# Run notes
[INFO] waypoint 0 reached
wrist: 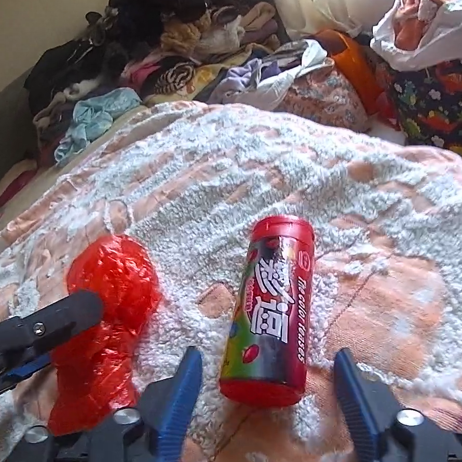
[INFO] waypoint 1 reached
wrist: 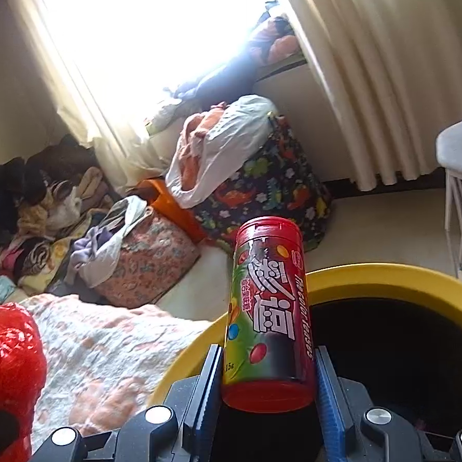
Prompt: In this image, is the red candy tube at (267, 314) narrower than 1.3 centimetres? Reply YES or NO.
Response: NO

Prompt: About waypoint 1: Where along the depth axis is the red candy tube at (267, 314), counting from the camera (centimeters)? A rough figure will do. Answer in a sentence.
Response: As far as I can tell, the red candy tube at (267, 314) is 12 centimetres from the camera.

